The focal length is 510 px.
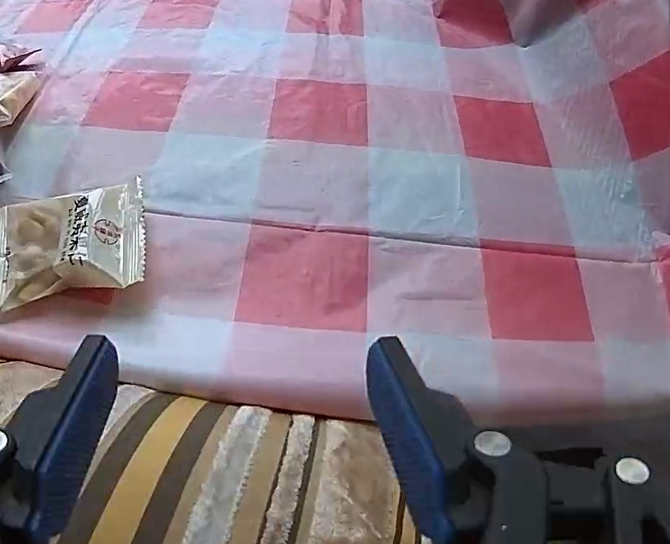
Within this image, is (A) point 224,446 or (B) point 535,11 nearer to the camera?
(A) point 224,446

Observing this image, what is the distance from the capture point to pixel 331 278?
22.5 cm

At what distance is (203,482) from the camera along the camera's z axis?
137 mm

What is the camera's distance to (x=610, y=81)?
0.899ft

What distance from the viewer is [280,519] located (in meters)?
0.14

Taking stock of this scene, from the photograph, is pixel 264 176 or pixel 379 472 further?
pixel 264 176

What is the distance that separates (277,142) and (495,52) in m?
0.18

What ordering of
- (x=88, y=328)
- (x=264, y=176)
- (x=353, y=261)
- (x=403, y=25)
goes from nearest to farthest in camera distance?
(x=88, y=328) < (x=353, y=261) < (x=264, y=176) < (x=403, y=25)

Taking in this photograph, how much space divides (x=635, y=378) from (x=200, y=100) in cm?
28.3

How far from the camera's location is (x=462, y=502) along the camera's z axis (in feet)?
0.25

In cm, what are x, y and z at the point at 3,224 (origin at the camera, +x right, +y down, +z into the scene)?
(-16.1, -2.0, 20.8)

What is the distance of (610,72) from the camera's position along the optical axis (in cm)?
27.4

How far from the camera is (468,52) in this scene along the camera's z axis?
1.070 ft

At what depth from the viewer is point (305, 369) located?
0.20 m

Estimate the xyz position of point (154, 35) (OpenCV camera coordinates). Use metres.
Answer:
(-0.124, -0.168, 0.313)

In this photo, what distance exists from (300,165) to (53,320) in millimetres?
145

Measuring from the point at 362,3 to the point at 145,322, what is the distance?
11.35 inches

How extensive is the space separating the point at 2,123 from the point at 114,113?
0.07 meters

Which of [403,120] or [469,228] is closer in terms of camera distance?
[469,228]

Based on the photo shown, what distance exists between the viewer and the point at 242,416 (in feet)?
0.57

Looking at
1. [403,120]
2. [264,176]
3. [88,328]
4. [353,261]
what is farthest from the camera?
[403,120]

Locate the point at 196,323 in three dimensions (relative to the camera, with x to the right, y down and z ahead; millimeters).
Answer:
(-57, 22, 206)

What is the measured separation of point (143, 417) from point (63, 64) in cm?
26.5
